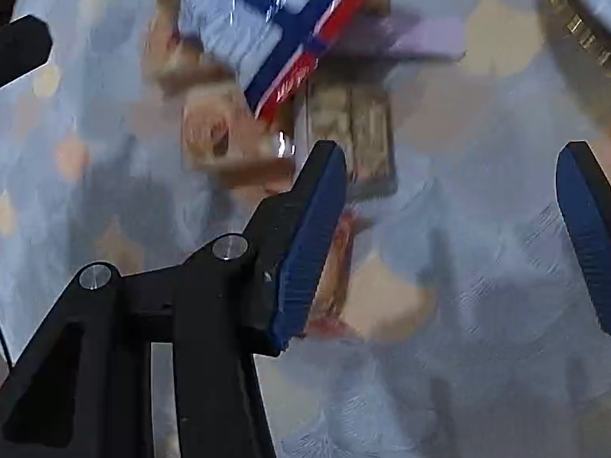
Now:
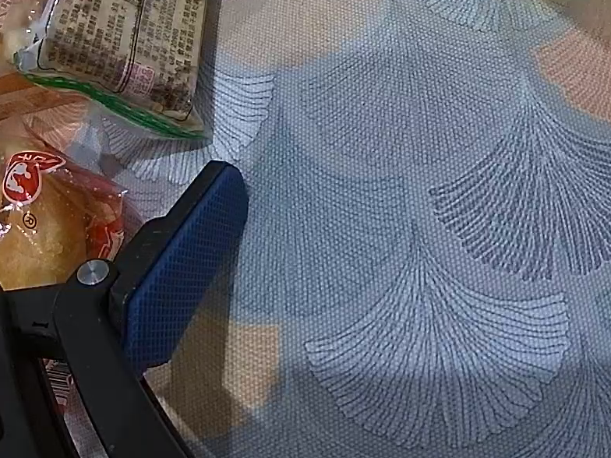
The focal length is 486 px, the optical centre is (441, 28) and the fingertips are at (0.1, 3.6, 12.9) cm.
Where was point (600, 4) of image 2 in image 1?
out of view
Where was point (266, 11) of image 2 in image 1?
[421, 114]
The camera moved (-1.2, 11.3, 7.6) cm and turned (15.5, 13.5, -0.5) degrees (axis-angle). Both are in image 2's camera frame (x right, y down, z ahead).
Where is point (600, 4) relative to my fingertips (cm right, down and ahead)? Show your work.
Match in image 1: out of view, so can't triangulate
Depth by eye ≈ 14.3 cm
Right of the camera ≈ 4.9 cm
Down from the camera ≈ -0.8 cm
From the fingertips = (right, down, depth) - fingertips = (4.9, -0.8, 14.3) - (0.1, 3.6, 12.9) = (4.8, -4.4, 1.4) cm
Is that point where the fingertips would close? no
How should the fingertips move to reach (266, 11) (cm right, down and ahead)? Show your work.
Match in image 1: (421, 114)
Lens distortion: small
With the camera's turn undone = (421, 114) rotated by (-15.5, -13.5, 0.5) degrees = (293, 267)
Disparity in y = 267 - 11 = 256 px
Pixels from centre = 267 - 28 = 239 px
Depth = (focal length × move down - pixels from centre × move ahead) / disparity = (486 × 11.3 - 239 × 7.6) / 256 = (5491.8 - 1816.4) / 256 = 3675.4 / 256 = 14.4 cm
Right of the camera ≈ -5.4 cm
Down from the camera ≈ -0.5 cm
From the fingertips = (right, down, depth) - fingertips = (-5.4, -0.5, 14.4) - (0.1, 3.6, 12.9) = (-5.5, -4.1, 1.5) cm
Is that point where the fingertips would close? no
